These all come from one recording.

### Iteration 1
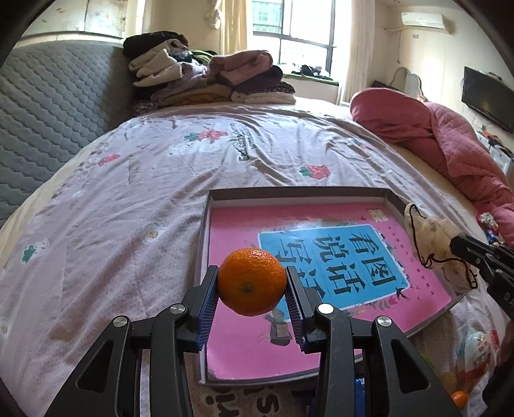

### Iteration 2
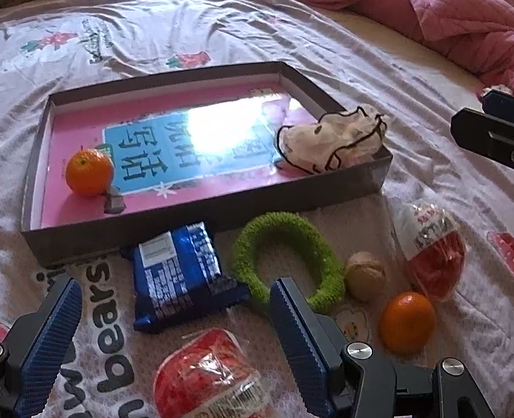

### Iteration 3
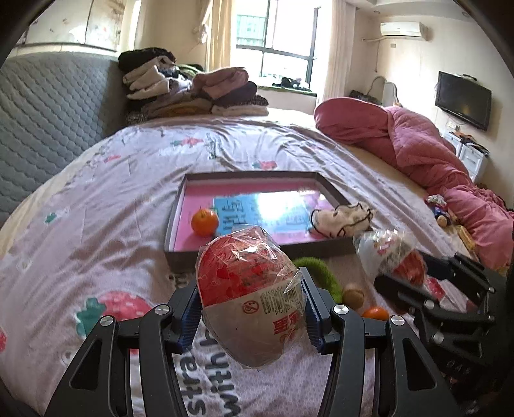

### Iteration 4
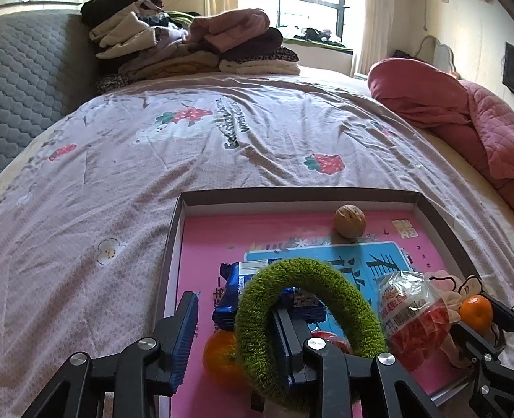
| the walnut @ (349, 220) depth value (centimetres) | 21.6 |
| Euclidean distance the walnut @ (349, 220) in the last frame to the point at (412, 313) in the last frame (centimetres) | 11.2 |
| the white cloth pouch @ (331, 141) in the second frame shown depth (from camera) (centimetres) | 24.7 |
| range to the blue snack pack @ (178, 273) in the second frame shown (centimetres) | 18.9 |
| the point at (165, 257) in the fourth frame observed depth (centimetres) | 16.6 |
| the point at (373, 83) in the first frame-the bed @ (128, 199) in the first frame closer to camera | bed @ (128, 199) in the first frame |
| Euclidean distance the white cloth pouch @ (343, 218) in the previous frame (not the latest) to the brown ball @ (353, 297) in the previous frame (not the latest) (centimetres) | 10.6 |
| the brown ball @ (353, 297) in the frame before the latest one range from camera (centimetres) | 18.7 |
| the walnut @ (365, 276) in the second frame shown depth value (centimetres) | 20.2 |
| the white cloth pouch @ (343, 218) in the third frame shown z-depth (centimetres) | 24.6 |
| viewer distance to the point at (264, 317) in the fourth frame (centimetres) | 9.6 |
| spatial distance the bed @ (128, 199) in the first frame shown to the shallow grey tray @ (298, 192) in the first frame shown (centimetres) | 26.3 |
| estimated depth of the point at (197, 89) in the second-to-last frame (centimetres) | 108.2 |
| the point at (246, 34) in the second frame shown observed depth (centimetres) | 56.3 |
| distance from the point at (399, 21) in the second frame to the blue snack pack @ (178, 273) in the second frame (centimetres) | 85.1 |
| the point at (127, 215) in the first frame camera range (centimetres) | 24.1 |
